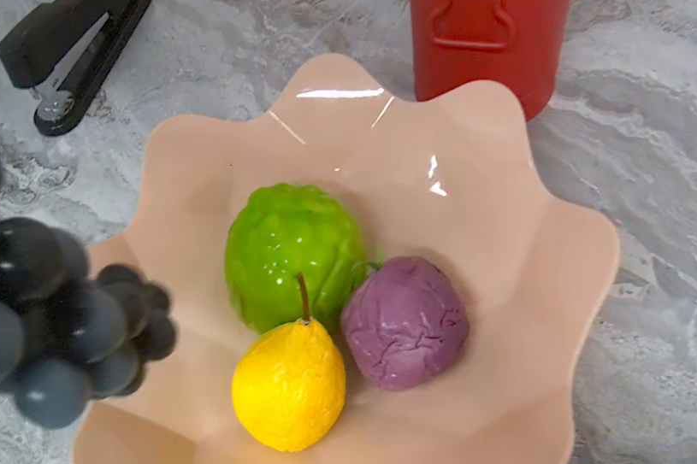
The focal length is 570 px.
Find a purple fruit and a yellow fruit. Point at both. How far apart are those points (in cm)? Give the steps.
Purple fruit: pixel (406, 322), depth ≈ 24.6 cm
Yellow fruit: pixel (291, 389), depth ≈ 24.5 cm
Offset across the image ≈ 5.6 cm
Depth offset = 24.6 − 24.5 = 0.1 cm
Straight-line distance = √(offset across the image² + depth offset²) = √(5.6² + 0.1²) = 5.6 cm
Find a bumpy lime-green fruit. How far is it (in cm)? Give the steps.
Location: (297, 254)
Edges: (224, 260), (367, 257)
Span in the image = √((367 − 224)² + (260 − 257)²) = 143 px
True span ≈ 6.7 cm
Depth = focal length × true span ÷ span in the image = 570 × 6.7 ÷ 143 = 26.7 cm
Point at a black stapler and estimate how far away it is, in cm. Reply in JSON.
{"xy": [79, 43], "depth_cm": 45.0}
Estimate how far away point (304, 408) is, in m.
0.247
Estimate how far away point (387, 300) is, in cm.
24.9
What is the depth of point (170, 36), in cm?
46.2
